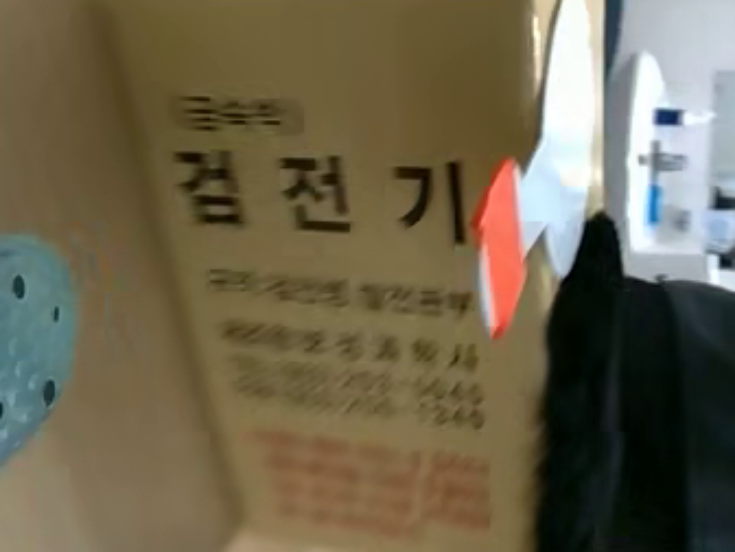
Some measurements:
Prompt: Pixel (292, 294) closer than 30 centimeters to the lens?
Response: yes

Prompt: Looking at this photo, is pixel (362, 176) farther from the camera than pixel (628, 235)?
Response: no

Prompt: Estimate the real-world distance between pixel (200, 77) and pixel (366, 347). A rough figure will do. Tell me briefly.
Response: Around 7 centimeters.

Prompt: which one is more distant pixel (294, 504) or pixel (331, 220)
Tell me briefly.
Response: Pixel (294, 504) is the more distant one.

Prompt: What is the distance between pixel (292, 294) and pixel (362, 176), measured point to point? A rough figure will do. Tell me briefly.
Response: Looks like 4 centimeters.

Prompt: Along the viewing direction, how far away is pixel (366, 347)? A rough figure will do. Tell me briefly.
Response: Its depth is about 22 centimeters.

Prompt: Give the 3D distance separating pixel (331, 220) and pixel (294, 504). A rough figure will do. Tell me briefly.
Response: ~10 centimeters

